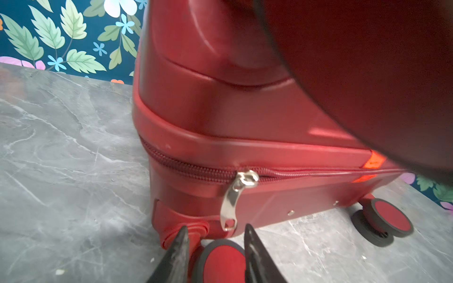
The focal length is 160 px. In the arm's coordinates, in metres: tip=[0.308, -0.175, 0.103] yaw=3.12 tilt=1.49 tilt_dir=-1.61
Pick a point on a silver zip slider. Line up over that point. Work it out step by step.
Silver zip slider: at (246, 180)
Spot straight below the gripper: (200, 267)
Error right in the picture ≈ 0.009 m
Error up in the picture ≈ 0.014 m
Picture right, in the arm's axes = (cos(yaw), sin(yaw)) = (cos(3.12), sin(3.12)) = (-1.000, 0.022)
Picture up, in the arm's axes = (-sin(yaw), cos(yaw)) = (-0.022, -1.000)
Move = error right × picture right + error up × picture up = 0.009 × (-1.000, 0.022) + 0.014 × (-0.022, -1.000) = (-0.009, -0.014) m
Target = tip + move = (0.308, -0.175) + (-0.009, -0.014) = (0.299, -0.189) m
Length of the move = √((-0.009)² + (-0.014)²) = 0.017 m
Already lined up (within 0.02 m)? 0.017 < 0.02, so yes
